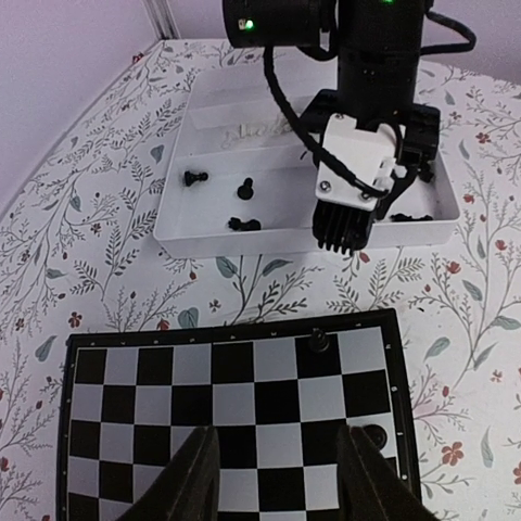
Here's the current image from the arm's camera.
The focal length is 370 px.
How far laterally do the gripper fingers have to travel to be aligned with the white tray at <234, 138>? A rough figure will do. 0.05 m to the left
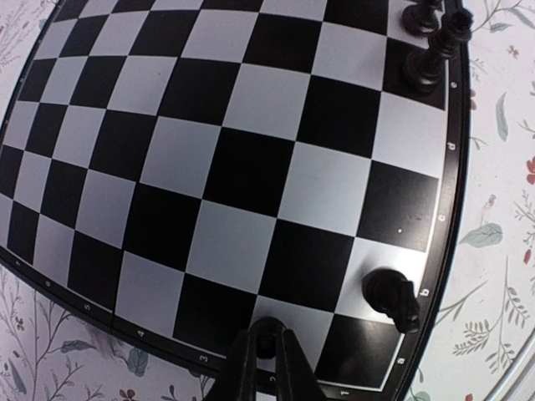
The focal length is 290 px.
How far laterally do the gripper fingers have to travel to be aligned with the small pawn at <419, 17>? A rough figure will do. 0.07 m to the right
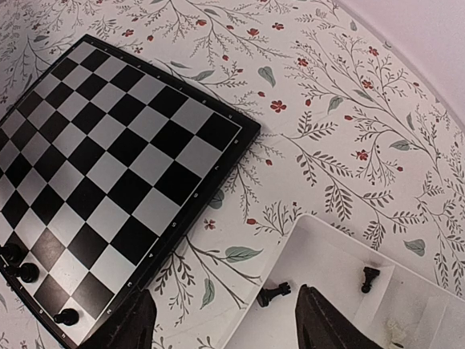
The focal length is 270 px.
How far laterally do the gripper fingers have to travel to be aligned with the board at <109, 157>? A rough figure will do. 0.11 m to the left
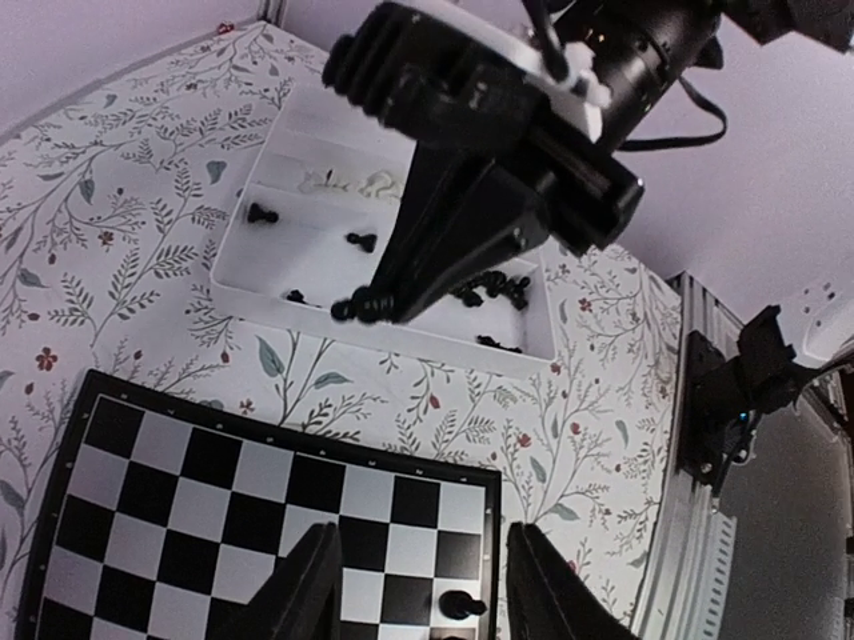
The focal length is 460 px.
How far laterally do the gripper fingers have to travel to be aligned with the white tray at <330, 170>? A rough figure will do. 0.09 m to the left
